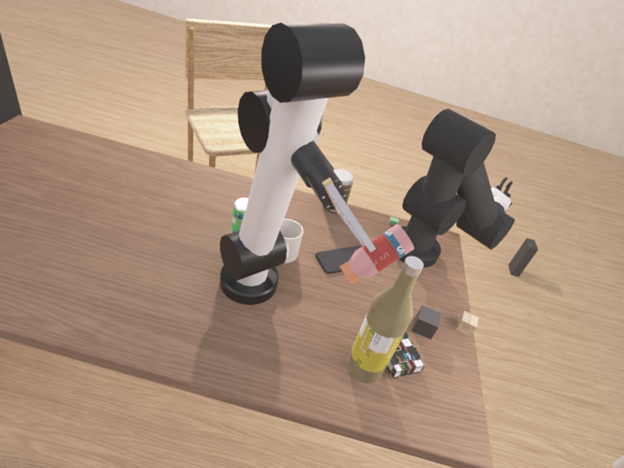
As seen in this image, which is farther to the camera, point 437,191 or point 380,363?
point 437,191

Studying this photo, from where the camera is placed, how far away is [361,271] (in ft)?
1.902

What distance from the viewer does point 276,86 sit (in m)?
0.584

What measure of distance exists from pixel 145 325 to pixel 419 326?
0.585 metres

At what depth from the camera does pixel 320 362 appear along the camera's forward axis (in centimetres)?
85.2

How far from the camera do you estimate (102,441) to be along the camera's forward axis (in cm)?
124.8

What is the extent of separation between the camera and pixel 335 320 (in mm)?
943

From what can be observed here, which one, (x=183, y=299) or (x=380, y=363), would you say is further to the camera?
(x=183, y=299)

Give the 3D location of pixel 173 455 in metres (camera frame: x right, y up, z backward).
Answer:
(-0.415, -0.664, -1.256)

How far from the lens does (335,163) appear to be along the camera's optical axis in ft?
9.153

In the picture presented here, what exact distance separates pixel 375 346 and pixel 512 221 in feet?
2.169

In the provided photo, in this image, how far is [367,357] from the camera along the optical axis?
788mm

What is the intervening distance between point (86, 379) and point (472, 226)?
131.4 centimetres

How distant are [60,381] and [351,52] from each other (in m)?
1.380

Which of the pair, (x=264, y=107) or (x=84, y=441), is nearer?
(x=264, y=107)

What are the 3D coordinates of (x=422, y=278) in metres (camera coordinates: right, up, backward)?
(0.292, -0.117, -1.108)

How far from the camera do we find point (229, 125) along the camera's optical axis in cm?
193.0
